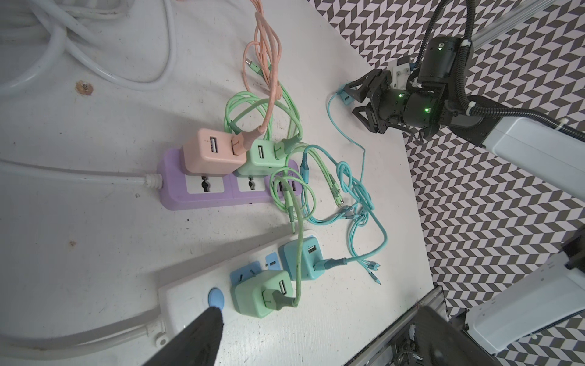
Input: Would a small move of the gripper to the camera's right take it farther from the white power strip?
Output: yes
Input: Turn the image a quarter turn counterclockwise. Which of the white power strip or the plug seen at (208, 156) would then be further right?
Output: the white power strip
